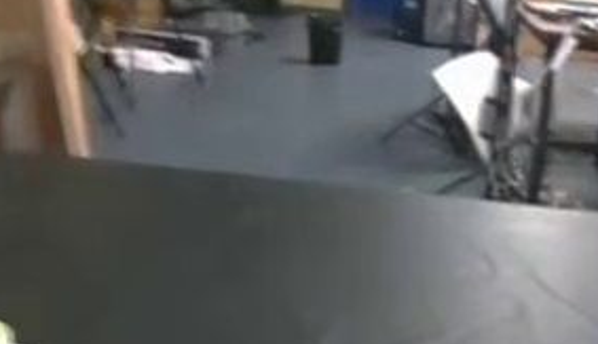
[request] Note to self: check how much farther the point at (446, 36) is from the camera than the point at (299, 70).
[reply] 1.32 m
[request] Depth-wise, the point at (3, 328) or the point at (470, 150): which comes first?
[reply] The point at (3, 328)
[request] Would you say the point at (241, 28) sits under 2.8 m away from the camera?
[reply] No
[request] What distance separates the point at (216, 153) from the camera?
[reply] 3.29 m
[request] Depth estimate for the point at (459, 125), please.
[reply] 3.52 m
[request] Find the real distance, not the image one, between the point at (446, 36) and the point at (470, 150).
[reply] 3.23 m
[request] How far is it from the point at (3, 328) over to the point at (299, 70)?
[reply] 4.72 m
